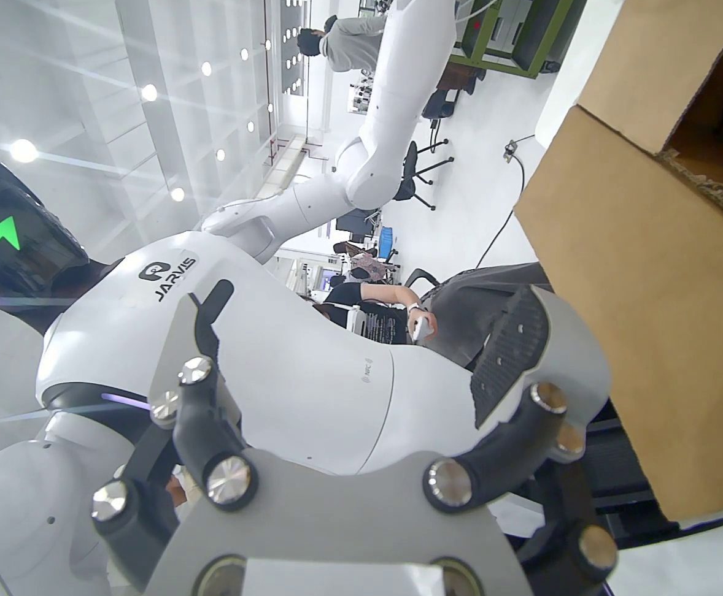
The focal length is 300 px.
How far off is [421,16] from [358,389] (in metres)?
0.447

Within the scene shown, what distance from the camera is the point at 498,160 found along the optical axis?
1.880 m

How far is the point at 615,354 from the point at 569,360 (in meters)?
0.161

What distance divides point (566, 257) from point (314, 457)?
1.222 ft

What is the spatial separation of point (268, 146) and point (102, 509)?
648.6 cm

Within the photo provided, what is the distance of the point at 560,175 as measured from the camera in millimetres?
262

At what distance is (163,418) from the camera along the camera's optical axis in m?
0.076

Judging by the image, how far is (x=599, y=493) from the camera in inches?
23.57

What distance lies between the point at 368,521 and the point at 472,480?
0.072 ft

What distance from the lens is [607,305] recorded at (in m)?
0.200

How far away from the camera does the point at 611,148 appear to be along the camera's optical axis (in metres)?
0.208

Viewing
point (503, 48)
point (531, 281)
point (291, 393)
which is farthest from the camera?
point (503, 48)

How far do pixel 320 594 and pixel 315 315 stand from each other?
41.8 cm

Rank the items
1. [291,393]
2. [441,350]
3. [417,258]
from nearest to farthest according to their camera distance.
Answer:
[291,393] < [441,350] < [417,258]

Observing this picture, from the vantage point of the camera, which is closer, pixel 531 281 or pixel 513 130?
pixel 531 281

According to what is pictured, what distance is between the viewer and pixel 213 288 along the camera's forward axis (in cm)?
35.8

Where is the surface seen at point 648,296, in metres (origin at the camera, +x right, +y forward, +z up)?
(0.175, 0.172, 0.000)

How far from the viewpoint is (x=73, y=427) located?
0.925 feet

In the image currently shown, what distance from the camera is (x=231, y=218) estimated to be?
0.512 metres

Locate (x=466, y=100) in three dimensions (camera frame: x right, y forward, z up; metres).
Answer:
(0.952, 2.523, 1.788)

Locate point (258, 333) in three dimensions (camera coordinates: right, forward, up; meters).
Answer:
(-0.134, 0.373, -0.047)

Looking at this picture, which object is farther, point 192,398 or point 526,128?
point 526,128

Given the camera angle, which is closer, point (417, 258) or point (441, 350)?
point (441, 350)
